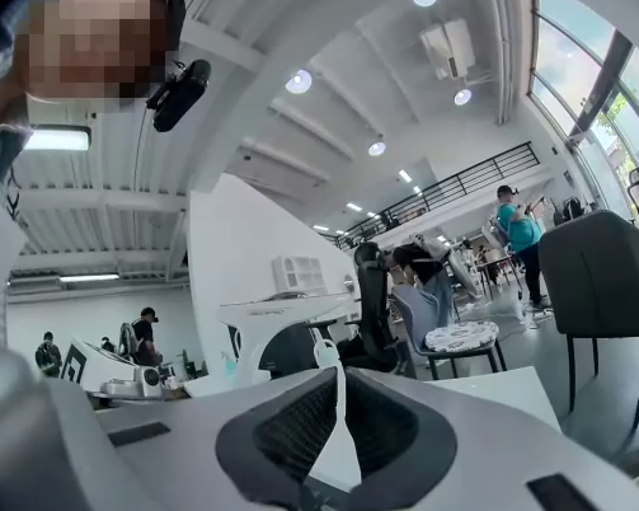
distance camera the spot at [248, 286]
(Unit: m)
Roughly 2.681 meters.

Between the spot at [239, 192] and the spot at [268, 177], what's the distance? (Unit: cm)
Best guess: 291.6 centimeters.

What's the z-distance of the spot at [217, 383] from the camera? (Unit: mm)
Close to 1127 millimeters.

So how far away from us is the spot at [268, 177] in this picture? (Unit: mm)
Its depth is about 5898 millimeters.

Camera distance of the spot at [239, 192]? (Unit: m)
It's roughly 3.311 meters from the lens.

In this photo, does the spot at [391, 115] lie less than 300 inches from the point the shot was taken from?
yep

